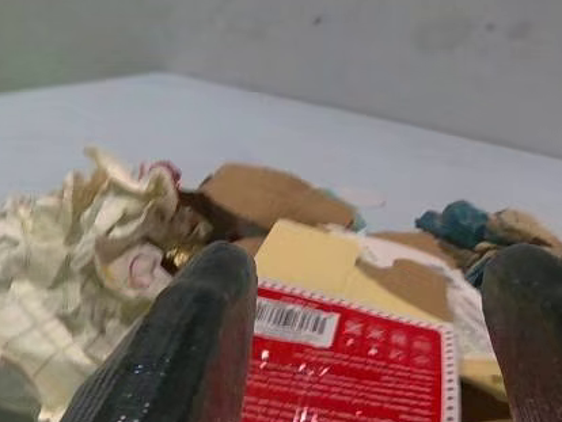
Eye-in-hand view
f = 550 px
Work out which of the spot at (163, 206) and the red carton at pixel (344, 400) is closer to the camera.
That would be the red carton at pixel (344, 400).
